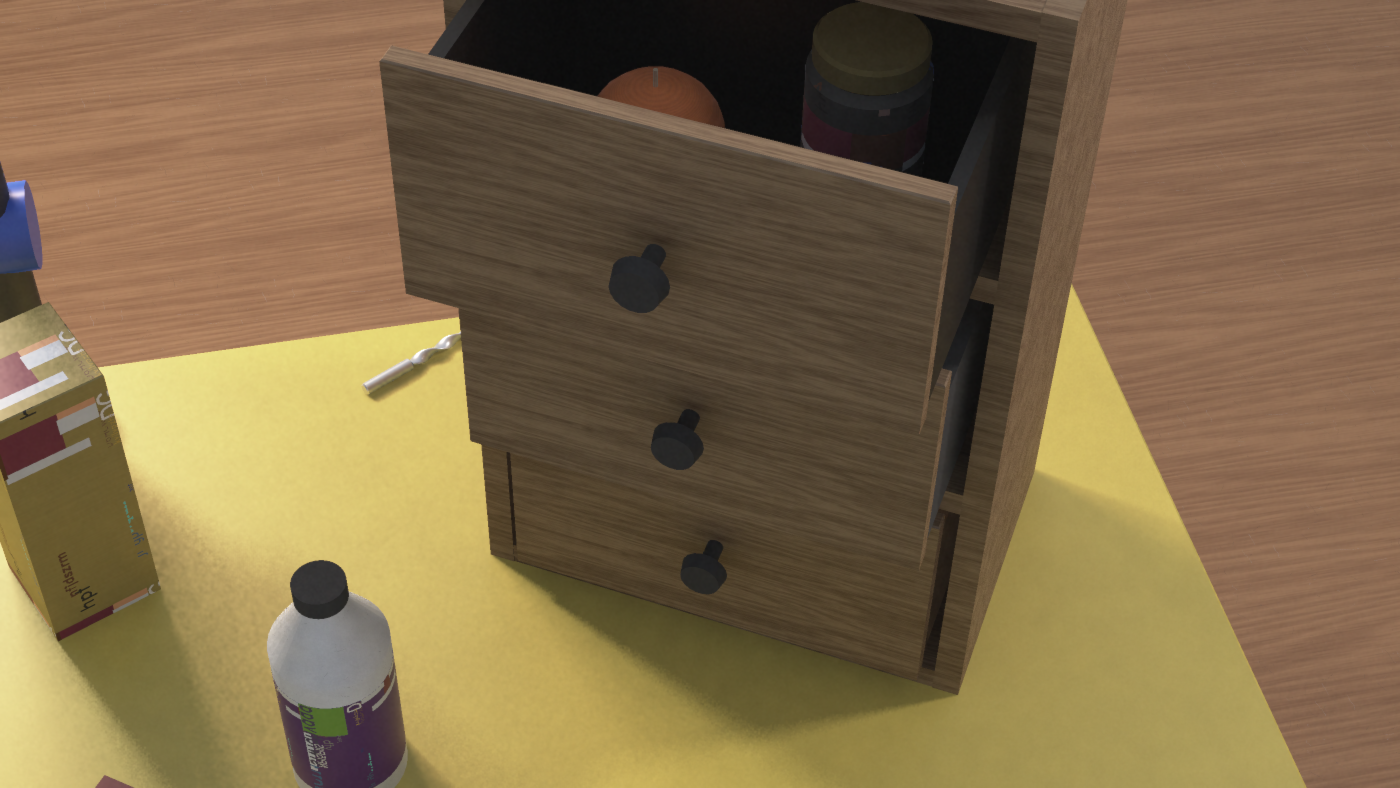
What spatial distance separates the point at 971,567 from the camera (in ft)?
4.117

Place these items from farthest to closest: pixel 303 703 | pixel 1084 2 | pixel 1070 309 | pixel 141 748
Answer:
pixel 1070 309 > pixel 141 748 > pixel 303 703 > pixel 1084 2

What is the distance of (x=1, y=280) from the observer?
1365 millimetres

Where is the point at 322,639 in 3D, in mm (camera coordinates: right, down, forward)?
(-203, 132, 1187)

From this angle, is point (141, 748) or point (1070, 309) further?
point (1070, 309)

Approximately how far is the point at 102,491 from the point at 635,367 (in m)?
0.365

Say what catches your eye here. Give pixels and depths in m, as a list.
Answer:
- bottle (337,684): 1.196 m

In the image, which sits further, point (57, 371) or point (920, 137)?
point (57, 371)

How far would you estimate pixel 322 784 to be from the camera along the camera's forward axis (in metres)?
1.267

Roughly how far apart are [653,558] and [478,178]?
1.294 ft

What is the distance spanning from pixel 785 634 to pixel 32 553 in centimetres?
45.0

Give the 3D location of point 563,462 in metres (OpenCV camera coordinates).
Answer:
(-0.075, 0.038, 1.217)

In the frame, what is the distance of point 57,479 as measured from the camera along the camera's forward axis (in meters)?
1.272

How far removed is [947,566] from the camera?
1.347m

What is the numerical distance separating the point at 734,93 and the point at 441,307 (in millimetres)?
1371

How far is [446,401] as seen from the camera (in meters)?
1.501

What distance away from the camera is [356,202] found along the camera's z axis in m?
2.625

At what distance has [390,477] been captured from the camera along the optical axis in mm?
1455
